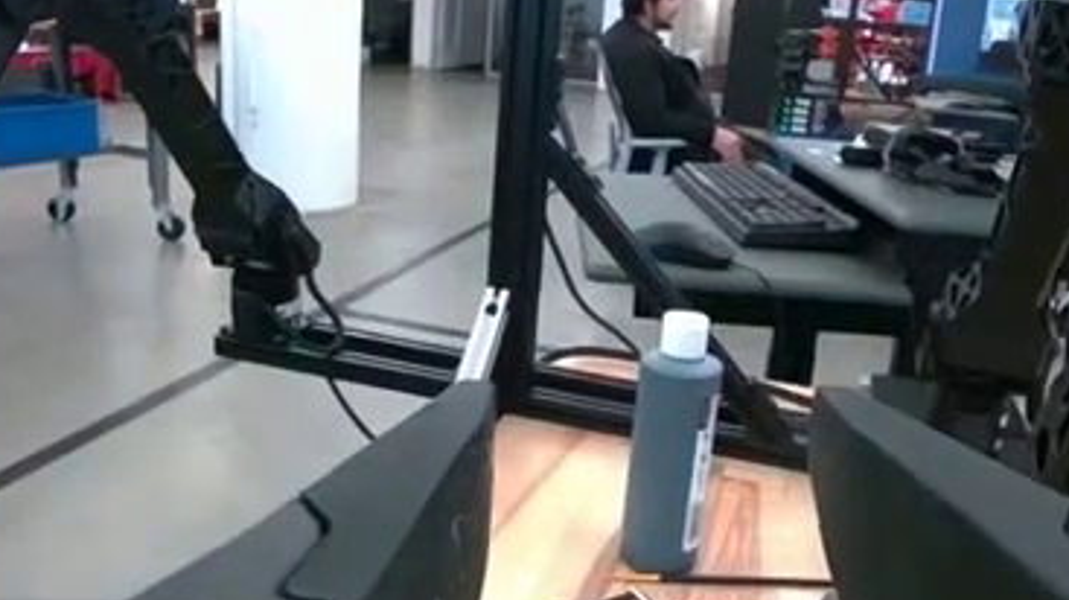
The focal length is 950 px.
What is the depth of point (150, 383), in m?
2.71
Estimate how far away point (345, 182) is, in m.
4.50
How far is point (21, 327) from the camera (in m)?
3.01
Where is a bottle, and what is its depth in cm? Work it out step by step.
Position in the image: (677, 371)
Endpoints: (656, 571), (686, 313)
Span in the image = sqrt((686 - 656)^2 + (571 - 313)^2) = 260 px
Actual span ≈ 16.1 cm
Depth = focal length * actual span / span in the image = 950 * 16.1 / 260 = 58.8 cm
